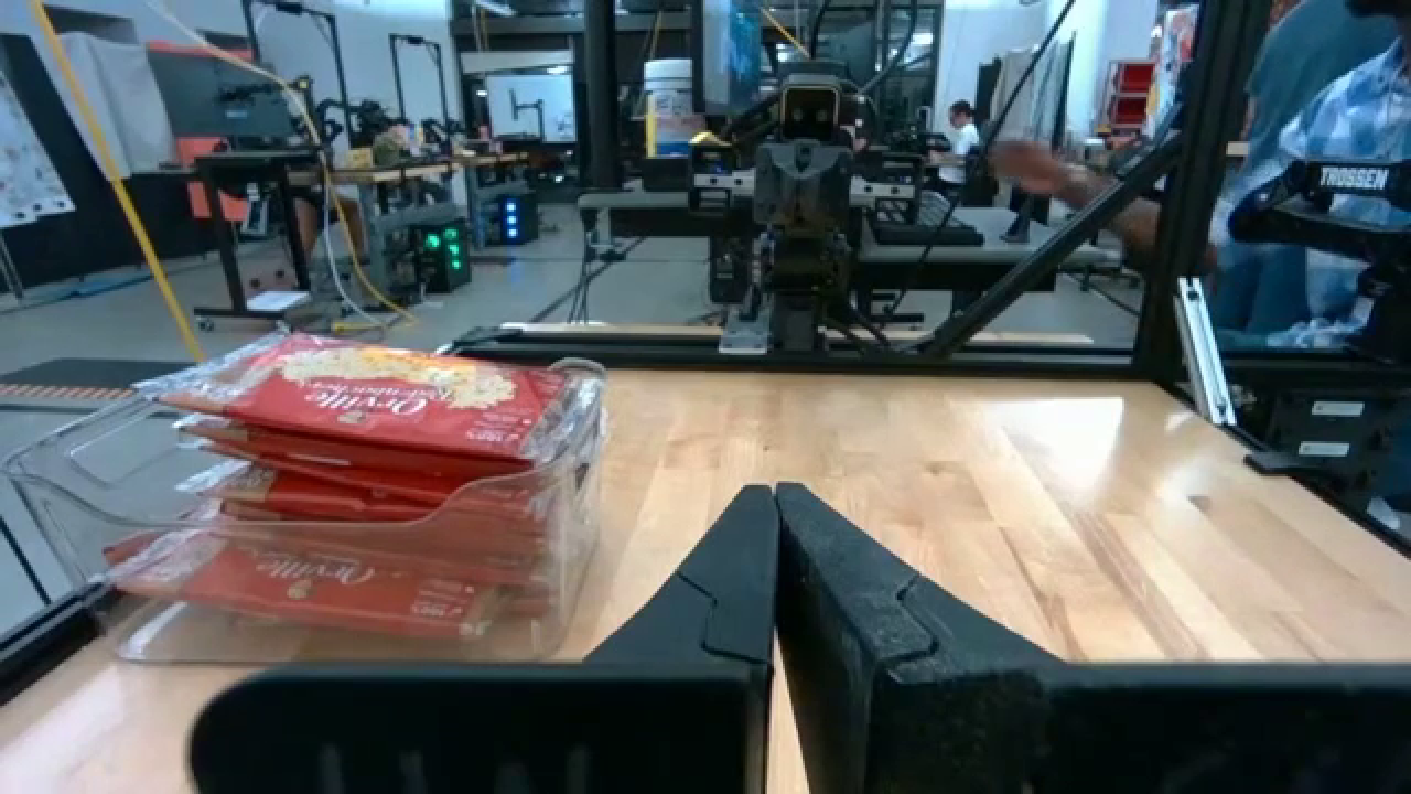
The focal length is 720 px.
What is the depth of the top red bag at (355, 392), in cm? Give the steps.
Physical size ≈ 17.4 cm
Edges: (193, 369), (573, 423)
Size in the image = √((573 − 193)² + (423 − 369)²) = 384 px
Depth = focal length × physical size / size in the image = 720 × 17.4 / 384 = 32.6 cm
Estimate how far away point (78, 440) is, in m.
0.35
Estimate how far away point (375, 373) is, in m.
0.35
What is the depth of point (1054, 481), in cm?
51.7
